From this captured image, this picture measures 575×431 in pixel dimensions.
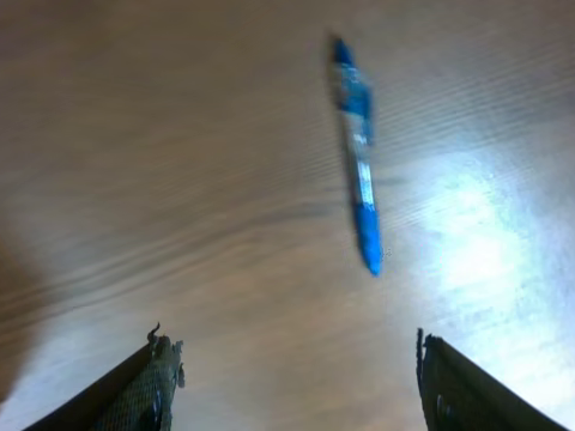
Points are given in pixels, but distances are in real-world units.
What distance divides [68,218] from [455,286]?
0.853ft

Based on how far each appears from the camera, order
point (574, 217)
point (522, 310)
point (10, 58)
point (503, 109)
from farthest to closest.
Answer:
point (522, 310) → point (574, 217) → point (503, 109) → point (10, 58)

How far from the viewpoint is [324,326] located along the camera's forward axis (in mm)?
287

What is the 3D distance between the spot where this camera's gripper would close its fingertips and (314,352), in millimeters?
218

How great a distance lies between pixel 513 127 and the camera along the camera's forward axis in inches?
8.76

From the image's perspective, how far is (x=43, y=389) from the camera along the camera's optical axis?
0.296 meters

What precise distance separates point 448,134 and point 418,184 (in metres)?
0.034

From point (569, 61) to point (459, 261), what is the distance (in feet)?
0.448

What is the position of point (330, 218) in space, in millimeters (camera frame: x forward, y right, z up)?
(243, 27, -2)

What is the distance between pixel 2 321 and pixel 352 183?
247 mm

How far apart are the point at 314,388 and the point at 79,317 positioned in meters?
0.187

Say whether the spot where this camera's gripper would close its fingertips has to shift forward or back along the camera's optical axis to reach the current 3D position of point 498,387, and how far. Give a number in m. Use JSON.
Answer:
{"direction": "back", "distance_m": 0.028}

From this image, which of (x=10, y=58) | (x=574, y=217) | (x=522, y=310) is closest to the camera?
(x=10, y=58)

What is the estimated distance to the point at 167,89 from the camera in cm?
19.9

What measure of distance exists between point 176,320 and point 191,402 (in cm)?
9.0

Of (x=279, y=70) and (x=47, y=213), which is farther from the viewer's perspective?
(x=47, y=213)

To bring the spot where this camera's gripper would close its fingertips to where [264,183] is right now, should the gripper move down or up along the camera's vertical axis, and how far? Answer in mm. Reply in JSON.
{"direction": "up", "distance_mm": 53}

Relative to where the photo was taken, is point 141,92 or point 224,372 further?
point 224,372

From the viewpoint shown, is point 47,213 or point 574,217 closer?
point 47,213

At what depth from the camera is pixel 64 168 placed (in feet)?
0.706

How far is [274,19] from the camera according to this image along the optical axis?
0.188 metres

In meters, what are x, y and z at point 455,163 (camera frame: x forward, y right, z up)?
(0.231, 0.102, 0.031)

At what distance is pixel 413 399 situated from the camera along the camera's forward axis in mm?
339

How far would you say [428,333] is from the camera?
300 mm

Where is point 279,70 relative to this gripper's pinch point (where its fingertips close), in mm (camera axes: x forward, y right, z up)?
(104, -7, 109)

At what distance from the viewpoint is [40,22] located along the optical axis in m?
0.181

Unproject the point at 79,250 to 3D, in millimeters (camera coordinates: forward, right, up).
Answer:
(241, -127, -22)
